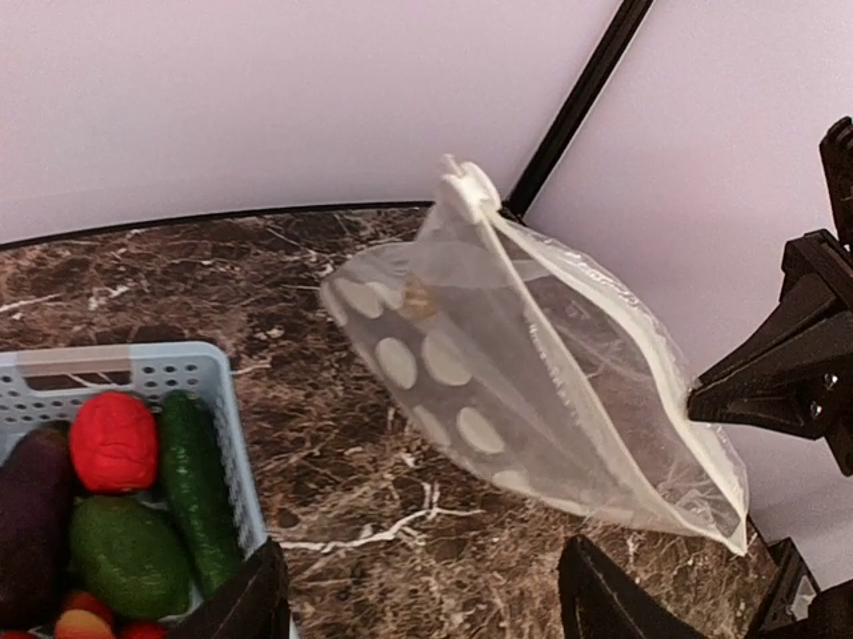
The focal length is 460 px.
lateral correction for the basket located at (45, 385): left
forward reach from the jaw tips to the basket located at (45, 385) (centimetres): 13.0
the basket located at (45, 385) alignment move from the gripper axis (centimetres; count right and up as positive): (-24.7, -4.6)
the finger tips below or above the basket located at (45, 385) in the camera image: below
